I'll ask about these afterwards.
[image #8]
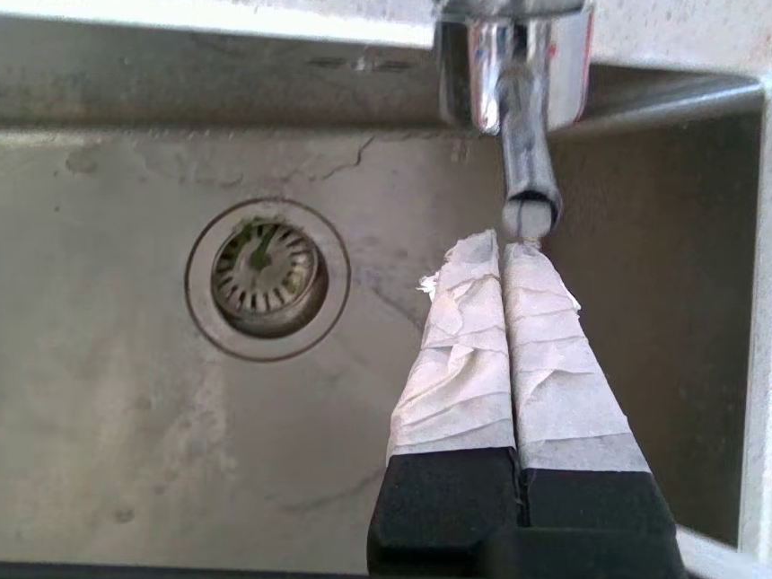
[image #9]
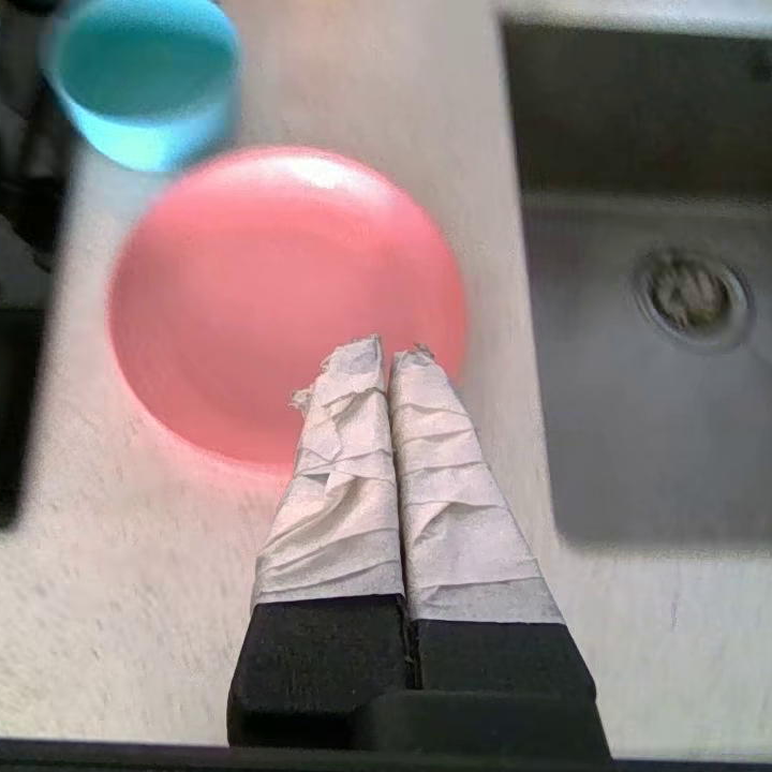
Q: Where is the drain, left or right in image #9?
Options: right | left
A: right
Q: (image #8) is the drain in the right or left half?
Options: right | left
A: left
